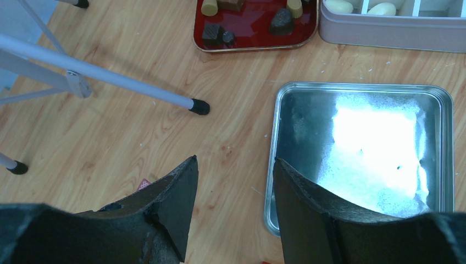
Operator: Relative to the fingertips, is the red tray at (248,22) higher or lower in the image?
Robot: higher
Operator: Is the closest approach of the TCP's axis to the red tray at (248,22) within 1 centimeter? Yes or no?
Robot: no
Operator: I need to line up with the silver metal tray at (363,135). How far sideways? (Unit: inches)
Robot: right by 5.8 inches
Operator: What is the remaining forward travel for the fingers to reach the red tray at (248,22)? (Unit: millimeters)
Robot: 250 millimeters
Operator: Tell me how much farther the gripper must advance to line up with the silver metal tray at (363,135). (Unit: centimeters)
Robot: 9.1 centimeters
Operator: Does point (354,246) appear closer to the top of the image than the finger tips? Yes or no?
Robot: no
